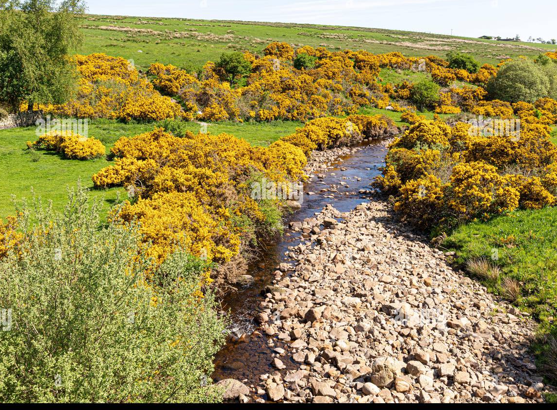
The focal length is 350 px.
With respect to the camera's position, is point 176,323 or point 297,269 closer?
point 176,323

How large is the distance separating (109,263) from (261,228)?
14270 millimetres

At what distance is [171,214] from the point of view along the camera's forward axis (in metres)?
15.6

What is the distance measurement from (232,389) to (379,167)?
28.1 m

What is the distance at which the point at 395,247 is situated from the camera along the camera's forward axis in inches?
794

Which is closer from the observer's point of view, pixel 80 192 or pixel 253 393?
pixel 80 192

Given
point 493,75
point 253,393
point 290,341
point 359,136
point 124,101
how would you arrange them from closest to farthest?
point 253,393
point 290,341
point 124,101
point 359,136
point 493,75

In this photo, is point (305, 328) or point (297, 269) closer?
point (305, 328)

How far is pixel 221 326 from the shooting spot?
948 centimetres

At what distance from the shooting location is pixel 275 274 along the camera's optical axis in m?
17.9

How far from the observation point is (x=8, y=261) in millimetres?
8097

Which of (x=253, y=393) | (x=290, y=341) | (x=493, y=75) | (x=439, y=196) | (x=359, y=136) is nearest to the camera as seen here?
(x=253, y=393)

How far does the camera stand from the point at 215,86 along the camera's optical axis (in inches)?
1826

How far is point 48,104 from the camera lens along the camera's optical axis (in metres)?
33.5

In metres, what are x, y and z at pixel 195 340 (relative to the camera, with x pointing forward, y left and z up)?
(8.73, 2.07, -3.40)

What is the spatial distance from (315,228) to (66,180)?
16.0m

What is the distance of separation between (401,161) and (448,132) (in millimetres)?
7751

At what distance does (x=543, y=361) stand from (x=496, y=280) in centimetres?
503

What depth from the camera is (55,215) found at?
8.28 meters

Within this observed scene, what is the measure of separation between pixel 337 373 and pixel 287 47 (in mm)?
67737

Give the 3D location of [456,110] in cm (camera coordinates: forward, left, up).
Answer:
(5603, -2796, 1481)

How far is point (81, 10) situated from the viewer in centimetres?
3547

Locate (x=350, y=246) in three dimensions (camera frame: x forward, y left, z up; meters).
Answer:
(20.29, -4.15, -2.40)
